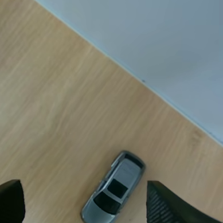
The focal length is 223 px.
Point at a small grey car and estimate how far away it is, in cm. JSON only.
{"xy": [114, 190], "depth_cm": 16.8}
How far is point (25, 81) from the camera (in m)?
0.189
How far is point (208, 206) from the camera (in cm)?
20.1
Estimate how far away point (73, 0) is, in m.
0.169
